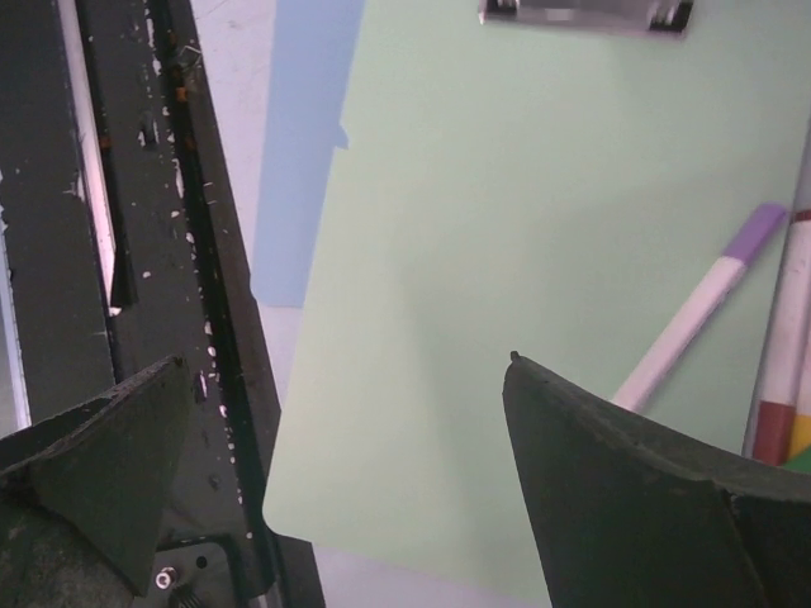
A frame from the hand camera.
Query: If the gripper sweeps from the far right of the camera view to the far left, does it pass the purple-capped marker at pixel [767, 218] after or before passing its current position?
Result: before
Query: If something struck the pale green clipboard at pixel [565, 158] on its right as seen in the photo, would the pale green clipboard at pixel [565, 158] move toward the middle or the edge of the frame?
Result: the middle
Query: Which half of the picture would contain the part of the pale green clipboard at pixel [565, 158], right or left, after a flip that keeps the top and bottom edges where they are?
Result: left
